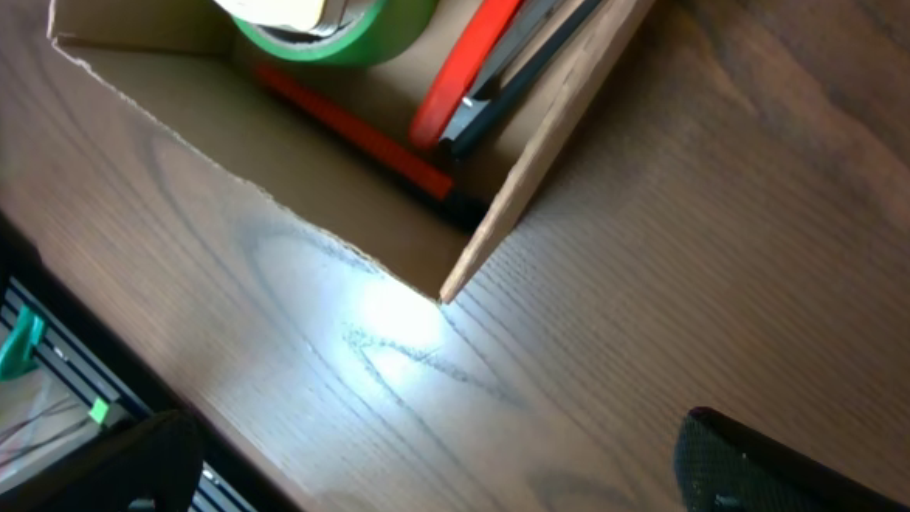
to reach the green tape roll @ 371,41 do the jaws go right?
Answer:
No
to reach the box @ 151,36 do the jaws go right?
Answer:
No
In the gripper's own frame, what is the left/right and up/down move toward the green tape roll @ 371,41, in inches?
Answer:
Move the gripper 1.1 in to the left and 2.7 in up.
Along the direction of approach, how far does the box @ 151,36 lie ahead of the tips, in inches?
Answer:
Estimated 7.2 in.
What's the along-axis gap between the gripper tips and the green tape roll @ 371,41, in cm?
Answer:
Roughly 16.0 cm.
